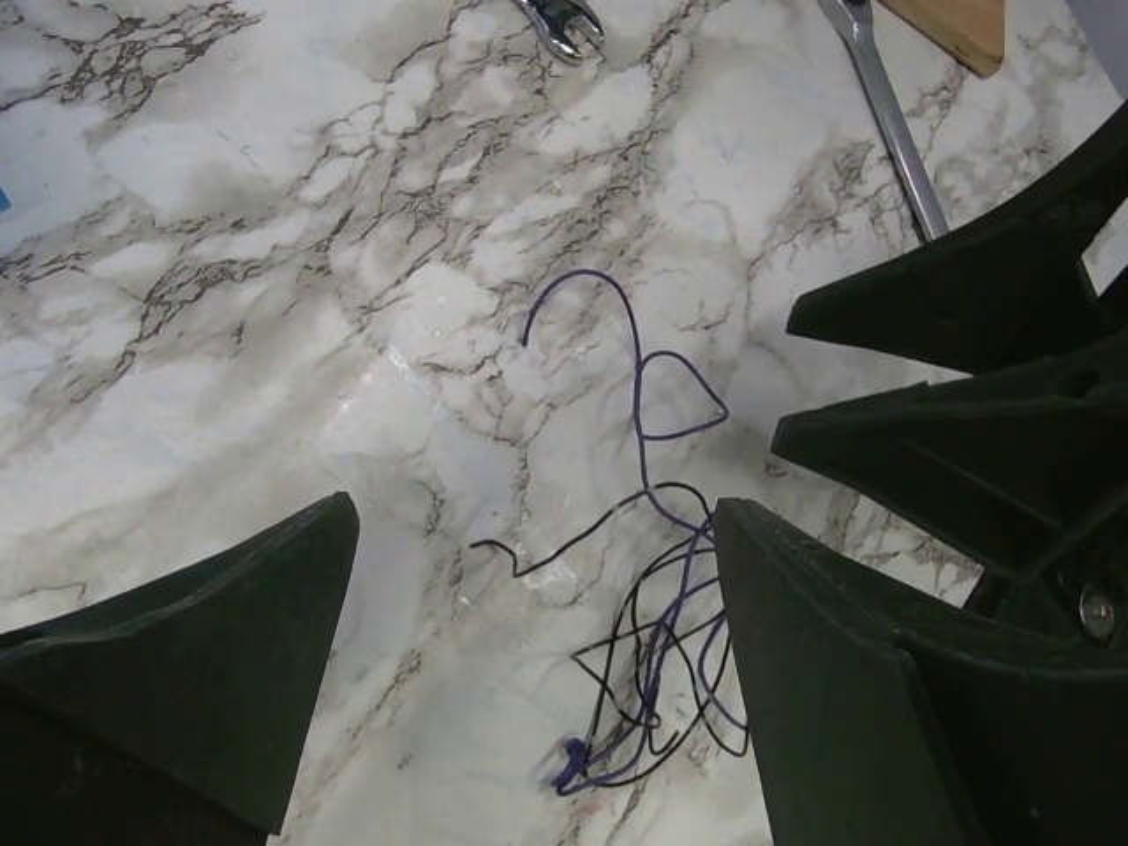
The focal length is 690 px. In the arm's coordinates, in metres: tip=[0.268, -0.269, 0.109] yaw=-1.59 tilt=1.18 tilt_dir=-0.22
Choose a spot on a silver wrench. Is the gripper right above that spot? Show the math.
Silver wrench: at (855, 34)
Going straight down, the gripper lands at: (430, 551)
Offset right in the image ≈ 0.216 m
Offset up in the image ≈ 0.285 m
Image right, in the arm's axes = (cos(yaw), sin(yaw)) = (cos(-1.59), sin(-1.59)) = (-0.019, -1.000)
Image up, in the arm's axes = (-sin(yaw), cos(yaw)) = (1.000, -0.019)
Move = offset right × image right + offset up × image up = 0.216 × (-0.019, -1.000) + 0.285 × (1.000, -0.019) = (0.281, -0.221) m
Target = tip + move = (0.268, -0.269) + (0.281, -0.221) = (0.549, -0.490) m
Distance to move = √(0.281² + (-0.221)²) = 0.357 m
Lined up (within 0.02 m)? 0.357 ≥ 0.02, so no
